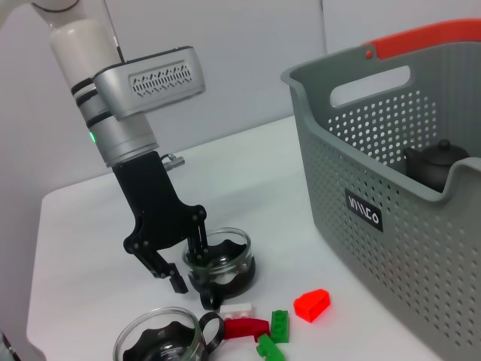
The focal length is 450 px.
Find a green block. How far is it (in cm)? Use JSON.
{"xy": [279, 325], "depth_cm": 43.7}
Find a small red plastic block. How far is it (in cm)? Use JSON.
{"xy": [311, 304], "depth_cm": 44.7}
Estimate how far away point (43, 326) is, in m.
0.53
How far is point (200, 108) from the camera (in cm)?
89.6
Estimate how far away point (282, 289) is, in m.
0.50
